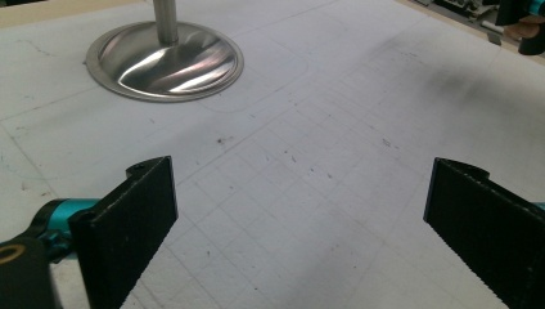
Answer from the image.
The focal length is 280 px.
the spot at pixel x=494, y=97 depth value	337 mm
camera distance the spot at pixel x=207, y=92 minus the spot at pixel x=27, y=152	69 mm
the spot at pixel x=274, y=180 camera distance	202 mm
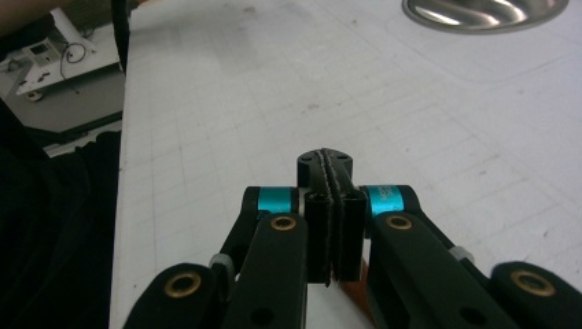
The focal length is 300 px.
the spot at pixel x=240, y=187 depth value	201 mm
camera distance the spot at pixel x=428, y=52 minus the spot at pixel x=549, y=262	126 mm
the spot at pixel x=439, y=135 camera distance	197 mm
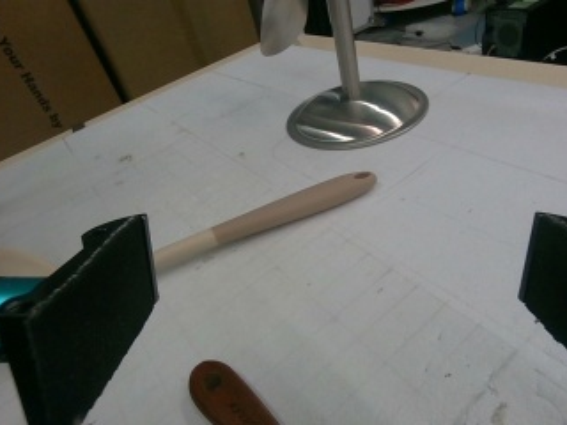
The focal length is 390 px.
the spot at pixel x=300, y=41 depth value	682 mm
camera distance the spot at pixel x=236, y=66 minus the spot at pixel x=459, y=332	438 mm
the spot at pixel x=470, y=75 camera distance	402 mm
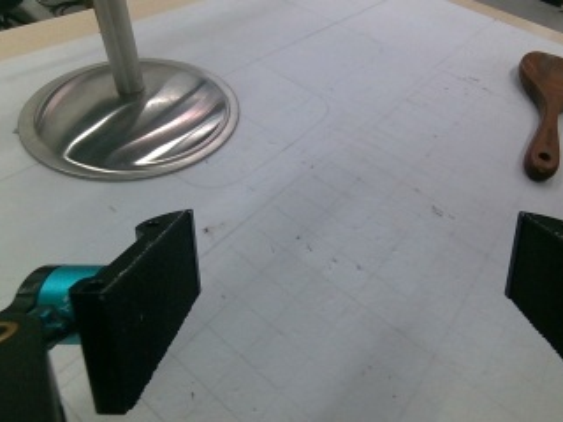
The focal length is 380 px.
the spot at pixel x=204, y=366 depth value	172 mm
camera distance the spot at pixel x=124, y=57 minus the spot at pixel x=30, y=243	43 mm
the spot at pixel x=321, y=20 camera distance	422 mm
